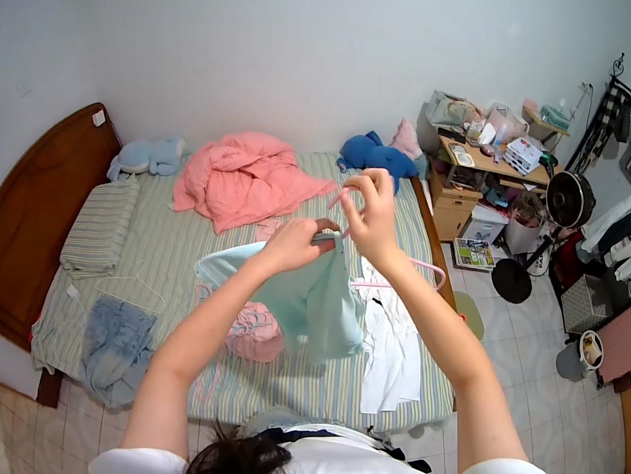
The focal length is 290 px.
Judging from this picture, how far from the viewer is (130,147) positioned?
1638mm

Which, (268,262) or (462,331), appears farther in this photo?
(268,262)

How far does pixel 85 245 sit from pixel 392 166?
6.068ft

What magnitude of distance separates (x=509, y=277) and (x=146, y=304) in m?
2.173

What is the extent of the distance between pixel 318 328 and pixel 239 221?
90.5cm

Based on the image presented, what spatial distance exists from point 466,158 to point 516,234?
2.354 feet

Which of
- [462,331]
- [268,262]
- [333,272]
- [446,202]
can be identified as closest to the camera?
[462,331]

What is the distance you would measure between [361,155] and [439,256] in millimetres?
737

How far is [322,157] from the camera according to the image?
180.0cm

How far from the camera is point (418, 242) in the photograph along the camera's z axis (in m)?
1.408

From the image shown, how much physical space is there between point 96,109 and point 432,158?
225.6 centimetres

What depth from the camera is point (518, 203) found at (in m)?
1.660

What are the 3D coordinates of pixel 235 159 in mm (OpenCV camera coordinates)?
(-410, -398, 1426)

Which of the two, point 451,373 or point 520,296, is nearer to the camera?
point 451,373

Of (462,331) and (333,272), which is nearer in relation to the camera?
(462,331)

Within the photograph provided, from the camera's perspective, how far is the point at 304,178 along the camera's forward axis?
160.0cm

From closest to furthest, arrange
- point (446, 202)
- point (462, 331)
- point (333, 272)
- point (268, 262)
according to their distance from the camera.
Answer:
point (462, 331)
point (268, 262)
point (333, 272)
point (446, 202)

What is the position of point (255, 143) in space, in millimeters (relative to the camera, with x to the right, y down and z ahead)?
(-334, -515, 1529)

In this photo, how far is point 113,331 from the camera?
983 millimetres

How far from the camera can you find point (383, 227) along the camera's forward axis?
36.0cm

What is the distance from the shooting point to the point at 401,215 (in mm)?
1535

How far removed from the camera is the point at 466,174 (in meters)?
1.562

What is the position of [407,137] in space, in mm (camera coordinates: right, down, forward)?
(561, -614, 1658)
